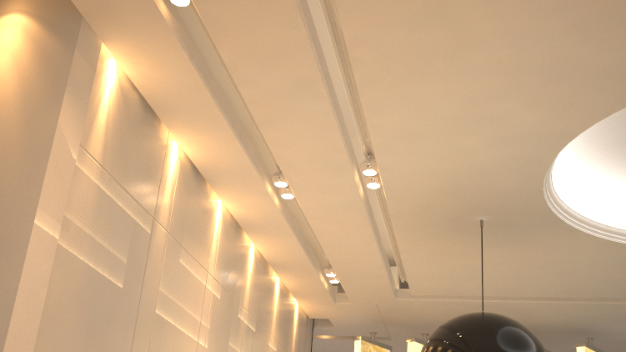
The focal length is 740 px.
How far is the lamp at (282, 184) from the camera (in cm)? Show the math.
Opposite edges: (276, 171), (292, 199)
Actual span: about 18.5 cm
Span in pixels = sqrt((292 - 276)^2 + (199 - 171)^2) = 32 px
Depth = focal length * actual span / span in pixels = 740 * 18.5 / 32 = 427.8 cm
